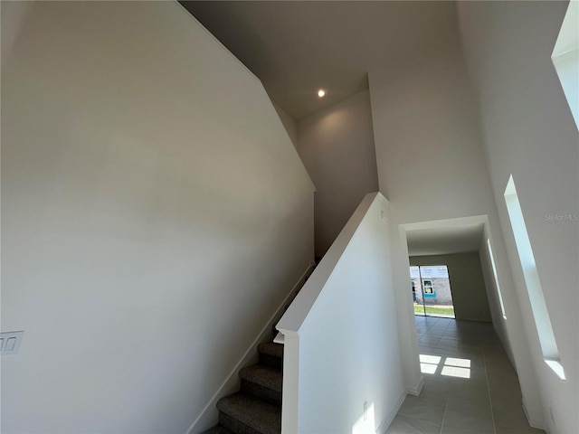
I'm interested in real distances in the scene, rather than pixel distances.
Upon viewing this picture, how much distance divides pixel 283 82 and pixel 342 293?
399 centimetres

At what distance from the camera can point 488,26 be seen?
5.85 ft

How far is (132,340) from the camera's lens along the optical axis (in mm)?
1573

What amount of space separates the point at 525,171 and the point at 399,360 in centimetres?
232

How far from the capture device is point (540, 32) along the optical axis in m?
1.04

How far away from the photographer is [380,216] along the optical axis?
2852 mm

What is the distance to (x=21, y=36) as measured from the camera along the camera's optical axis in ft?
4.05

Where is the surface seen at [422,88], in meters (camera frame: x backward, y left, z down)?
(-3.33, -1.90, -1.83)

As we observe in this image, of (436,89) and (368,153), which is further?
(368,153)

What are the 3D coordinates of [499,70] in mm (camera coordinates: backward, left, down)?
(-1658, -1489, -1034)

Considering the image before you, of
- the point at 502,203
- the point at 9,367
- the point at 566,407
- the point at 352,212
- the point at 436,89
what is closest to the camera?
the point at 9,367

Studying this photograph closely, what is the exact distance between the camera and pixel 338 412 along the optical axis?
153cm

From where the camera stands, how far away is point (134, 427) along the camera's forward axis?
153 cm

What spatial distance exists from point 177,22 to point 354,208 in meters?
3.40

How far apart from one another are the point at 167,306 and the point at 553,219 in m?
2.41

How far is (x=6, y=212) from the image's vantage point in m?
1.18

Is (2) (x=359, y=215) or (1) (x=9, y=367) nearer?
(1) (x=9, y=367)

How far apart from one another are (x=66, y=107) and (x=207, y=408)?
2.38m

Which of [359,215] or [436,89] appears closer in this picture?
[359,215]

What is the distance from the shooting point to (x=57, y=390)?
50.4 inches

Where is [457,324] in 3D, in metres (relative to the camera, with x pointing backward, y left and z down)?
(-7.25, -5.20, 3.32)

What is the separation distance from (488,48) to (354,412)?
3001 millimetres

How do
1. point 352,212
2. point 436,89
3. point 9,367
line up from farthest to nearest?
point 352,212, point 436,89, point 9,367
